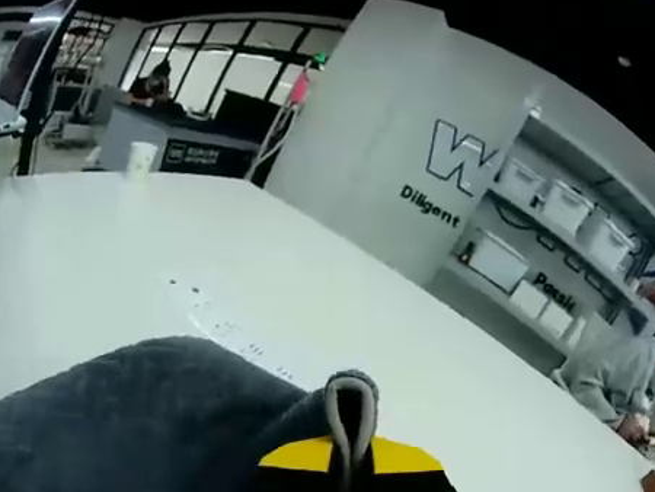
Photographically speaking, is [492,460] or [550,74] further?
[550,74]

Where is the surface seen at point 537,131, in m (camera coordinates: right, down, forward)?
(1.352, -0.825, 1.591)

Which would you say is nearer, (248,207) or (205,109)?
(248,207)

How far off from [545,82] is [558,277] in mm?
1655

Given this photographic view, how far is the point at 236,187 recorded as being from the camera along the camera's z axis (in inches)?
36.24

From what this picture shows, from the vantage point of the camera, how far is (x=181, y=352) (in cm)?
20.3

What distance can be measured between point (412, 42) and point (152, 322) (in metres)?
2.847

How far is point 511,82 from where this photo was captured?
1969 millimetres

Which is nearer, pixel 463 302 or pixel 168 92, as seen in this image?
pixel 463 302

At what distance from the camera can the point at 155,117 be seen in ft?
6.302

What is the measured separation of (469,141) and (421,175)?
501 millimetres

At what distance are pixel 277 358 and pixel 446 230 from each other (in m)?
2.266

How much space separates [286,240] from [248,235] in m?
0.094

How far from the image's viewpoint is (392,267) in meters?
2.515

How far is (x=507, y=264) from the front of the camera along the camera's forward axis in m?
1.812

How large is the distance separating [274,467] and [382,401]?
295 millimetres

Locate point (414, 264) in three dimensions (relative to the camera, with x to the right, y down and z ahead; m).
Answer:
(0.707, 0.139, 2.448)

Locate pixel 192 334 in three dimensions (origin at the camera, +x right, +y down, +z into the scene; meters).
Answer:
(-0.146, 0.090, 0.299)

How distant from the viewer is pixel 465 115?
2.192 meters

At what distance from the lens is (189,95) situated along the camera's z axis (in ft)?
13.278

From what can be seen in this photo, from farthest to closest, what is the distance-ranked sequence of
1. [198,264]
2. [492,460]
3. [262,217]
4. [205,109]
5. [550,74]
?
1. [205,109]
2. [550,74]
3. [262,217]
4. [198,264]
5. [492,460]

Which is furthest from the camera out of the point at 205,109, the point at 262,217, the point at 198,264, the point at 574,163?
the point at 205,109

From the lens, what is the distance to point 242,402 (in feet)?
0.590
